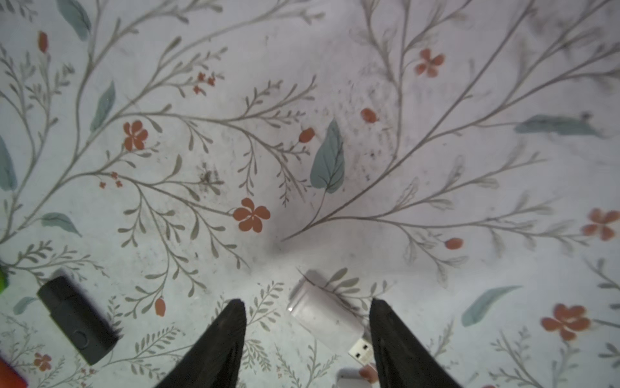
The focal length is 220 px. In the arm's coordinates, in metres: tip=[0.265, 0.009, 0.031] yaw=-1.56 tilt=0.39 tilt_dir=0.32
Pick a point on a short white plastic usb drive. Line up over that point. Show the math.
Short white plastic usb drive: at (323, 316)
Where the gripper would land: (313, 286)
Gap right in the picture ~ 0.005 m
Gap up in the picture ~ -0.016 m
Picture right, in the arm's axes = (cos(yaw), sin(yaw)) = (cos(-1.56), sin(-1.56)) = (0.011, -1.000)
Picture up, in the arm's axes = (-sin(yaw), cos(yaw)) = (1.000, 0.011)
Move = gap right * picture right + gap up * picture up = 0.005 * (0.011, -1.000) + (-0.016) * (1.000, 0.011) = (-0.016, -0.005) m
New position = tip + move = (0.265, 0.009) + (-0.016, -0.005) = (0.249, 0.004) m
Length of the move = sqrt((-0.016)**2 + (-0.005)**2) = 0.017 m
Lined up already (within 0.02 m)? 0.017 < 0.02, so yes
